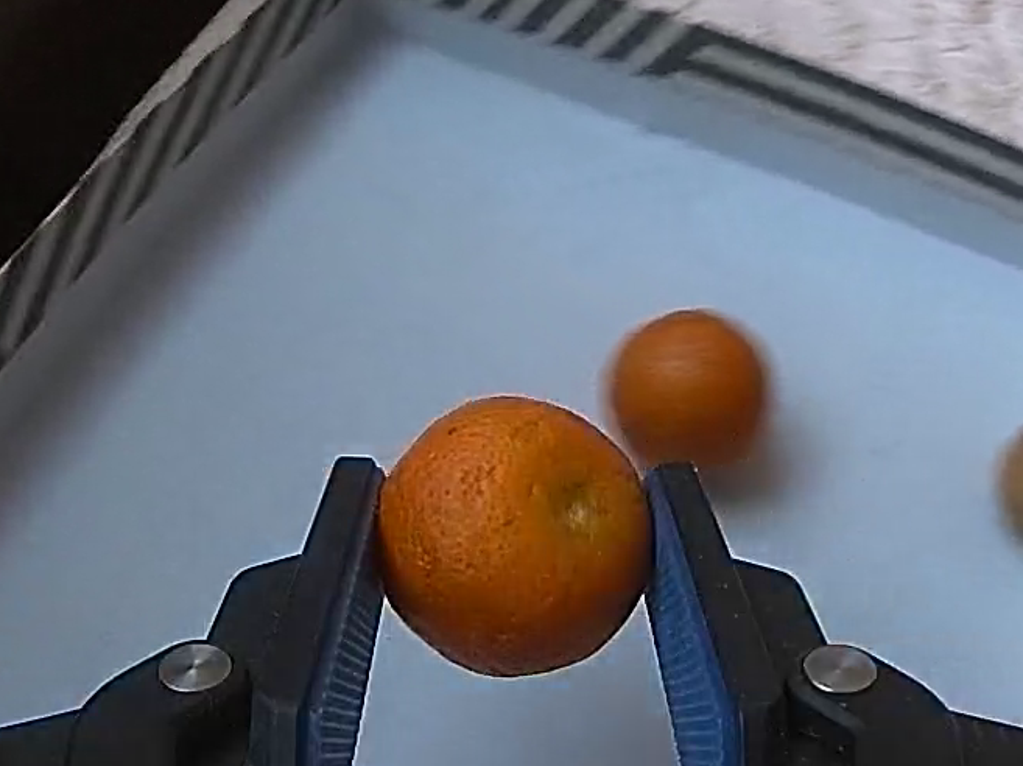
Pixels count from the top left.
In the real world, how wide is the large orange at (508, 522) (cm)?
Approximately 3.2 cm
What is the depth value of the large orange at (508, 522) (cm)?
Approximately 10.3 cm
